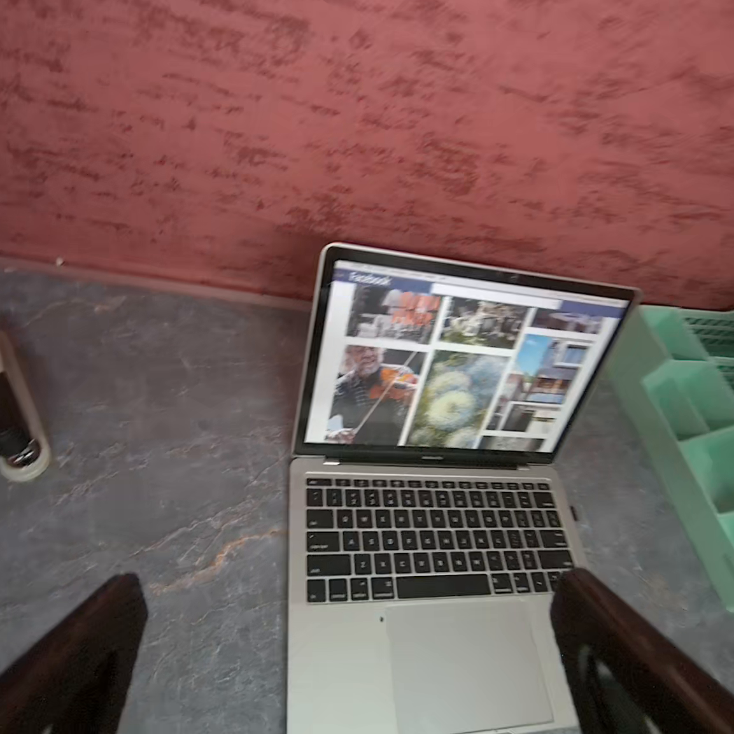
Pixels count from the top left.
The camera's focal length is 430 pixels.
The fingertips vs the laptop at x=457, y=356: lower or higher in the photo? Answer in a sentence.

In the photo, the fingertips appear lower than the laptop at x=457, y=356.

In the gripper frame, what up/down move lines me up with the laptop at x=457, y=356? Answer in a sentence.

The TCP, moving up or down in gripper coordinates to center on the laptop at x=457, y=356, needs to go 98 millimeters down.

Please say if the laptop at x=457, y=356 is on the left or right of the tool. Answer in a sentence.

Compared with the jaws, the laptop is off to the right.

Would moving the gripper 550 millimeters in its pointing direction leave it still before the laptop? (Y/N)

N

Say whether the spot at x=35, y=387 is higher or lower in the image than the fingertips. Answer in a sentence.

In the image, the spot at x=35, y=387 appears higher than the fingertips.

